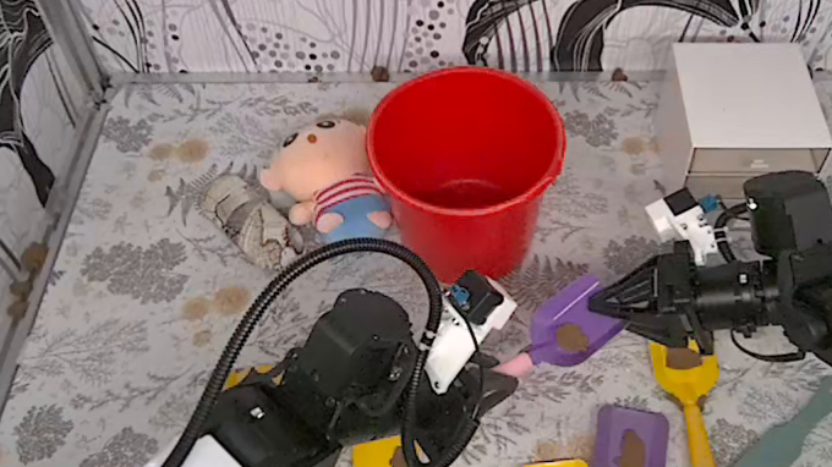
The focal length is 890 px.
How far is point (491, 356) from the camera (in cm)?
78.9
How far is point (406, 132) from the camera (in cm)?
94.6
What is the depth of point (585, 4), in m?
1.19
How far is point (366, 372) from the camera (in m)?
0.62
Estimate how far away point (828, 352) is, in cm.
67.1
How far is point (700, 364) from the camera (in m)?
0.95
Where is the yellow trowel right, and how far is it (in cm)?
(690, 386), 94.1 cm
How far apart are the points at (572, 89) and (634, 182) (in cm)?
17.1
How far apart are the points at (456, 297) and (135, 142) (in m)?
0.67
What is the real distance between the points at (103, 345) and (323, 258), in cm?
50.0
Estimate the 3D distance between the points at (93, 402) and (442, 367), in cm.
46.1
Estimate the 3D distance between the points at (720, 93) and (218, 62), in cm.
68.3
